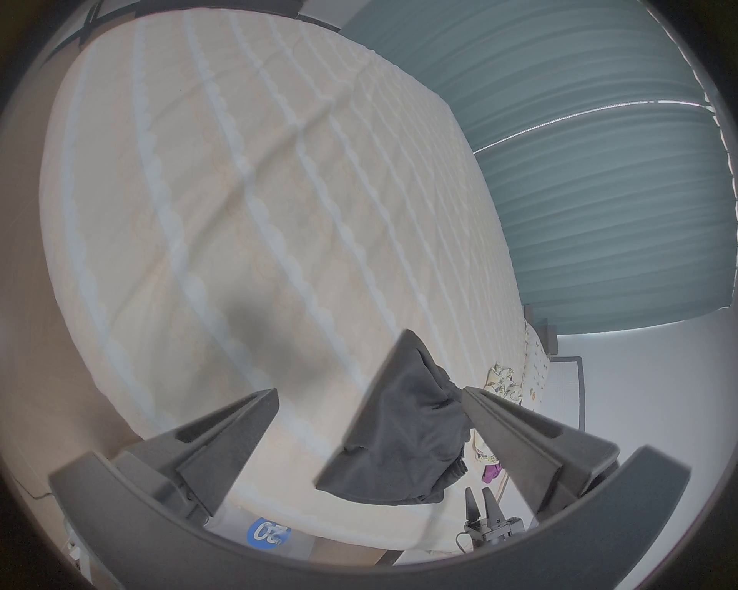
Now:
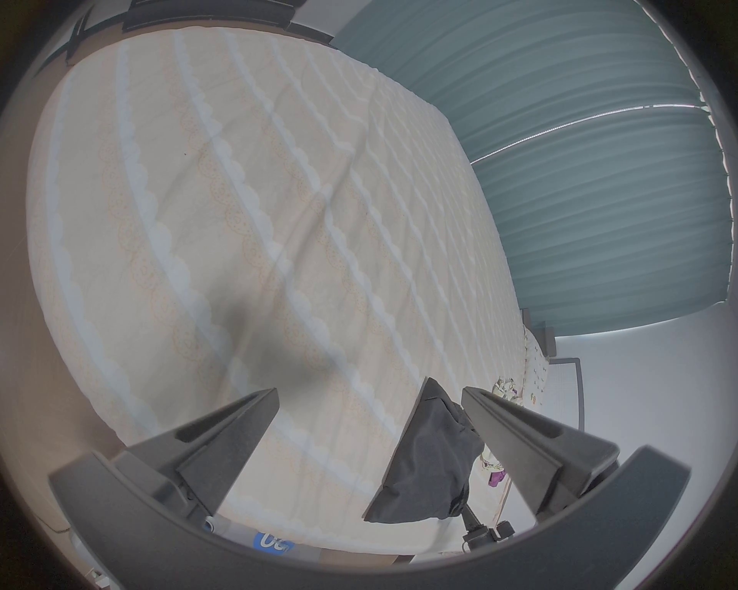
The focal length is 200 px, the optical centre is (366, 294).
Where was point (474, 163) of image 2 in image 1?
[476, 152]
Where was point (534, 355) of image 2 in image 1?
[535, 350]
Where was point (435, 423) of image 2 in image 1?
[411, 380]
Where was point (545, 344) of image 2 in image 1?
[547, 341]
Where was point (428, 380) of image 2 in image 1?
[405, 332]
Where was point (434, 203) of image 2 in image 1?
[424, 166]
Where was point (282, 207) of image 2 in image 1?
[255, 131]
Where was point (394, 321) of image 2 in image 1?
[366, 255]
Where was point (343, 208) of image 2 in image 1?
[317, 142]
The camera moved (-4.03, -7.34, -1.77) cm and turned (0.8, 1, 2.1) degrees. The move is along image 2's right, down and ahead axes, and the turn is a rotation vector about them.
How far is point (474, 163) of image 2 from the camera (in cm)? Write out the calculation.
In image 1: (476, 152)
Lens distortion: too large to triangulate
Estimated depth ~ 112.8 cm
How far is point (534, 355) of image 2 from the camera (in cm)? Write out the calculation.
In image 1: (535, 350)
Lens distortion: too large to triangulate
Estimated depth ~ 108.6 cm
